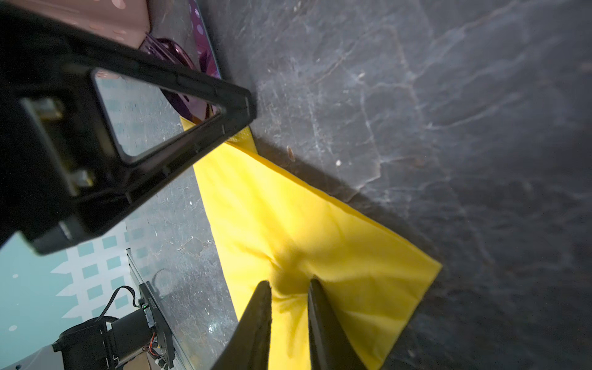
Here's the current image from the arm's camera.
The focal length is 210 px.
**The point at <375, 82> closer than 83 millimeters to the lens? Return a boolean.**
true

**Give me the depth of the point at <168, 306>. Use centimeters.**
That's 33.0 centimeters.

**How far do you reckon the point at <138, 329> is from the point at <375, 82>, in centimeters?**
Best guess: 51.1 centimeters.

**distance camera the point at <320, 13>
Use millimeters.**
It's roughly 74 millimeters from the lens.

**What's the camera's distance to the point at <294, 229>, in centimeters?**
9.2 centimeters or so.

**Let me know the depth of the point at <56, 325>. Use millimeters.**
The depth is 532 millimeters.

